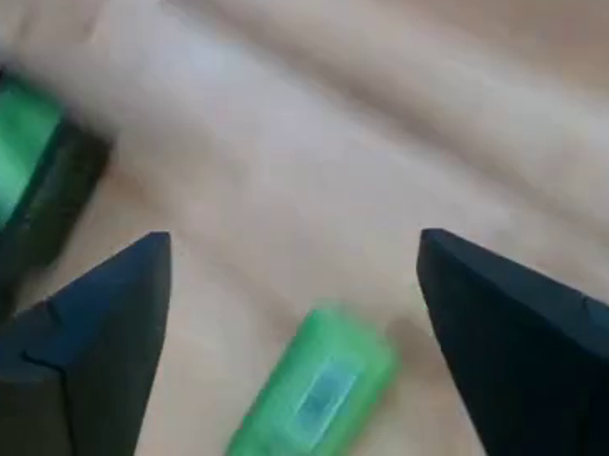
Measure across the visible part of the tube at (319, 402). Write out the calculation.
Actual size ≈ 3.8 cm
Edges: (272, 373), (361, 428)
Apparent size = √((361 − 272)² + (428 − 373)²) = 105 px
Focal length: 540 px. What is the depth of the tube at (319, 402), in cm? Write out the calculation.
Depth = focal length × actual size / apparent size = 540 × 3.8 / 105 = 19.5 cm
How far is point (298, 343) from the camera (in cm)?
20.1
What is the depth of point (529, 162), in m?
0.198
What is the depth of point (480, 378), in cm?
8.3
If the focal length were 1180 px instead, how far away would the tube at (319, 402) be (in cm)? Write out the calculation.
Depth = focal length × actual size / apparent size = 1180 × 3.8 / 105 = 42.7 cm
